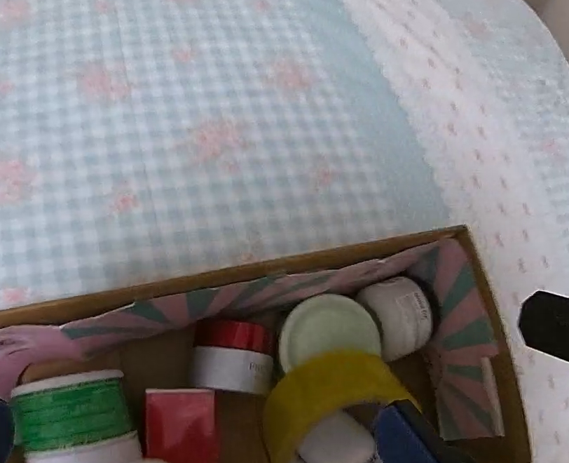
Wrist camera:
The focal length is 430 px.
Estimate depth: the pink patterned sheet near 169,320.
227 millimeters.

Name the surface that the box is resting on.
It is resting on a patterned fabric, which looks like bedding.

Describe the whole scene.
An open box holding several small containers and other items sits on fabric with a checked and floral pattern. The inside of the box is lined with pink and green striped paper. Dark parts, probably of a gripper, show at the edges of the photo.

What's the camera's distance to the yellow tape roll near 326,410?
207 millimeters.

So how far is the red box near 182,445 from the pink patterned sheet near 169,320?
70 millimeters.

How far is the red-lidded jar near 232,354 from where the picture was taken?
238 millimeters.

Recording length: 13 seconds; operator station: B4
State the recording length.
13 seconds

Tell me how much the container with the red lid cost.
I can't tell its price from the photo.

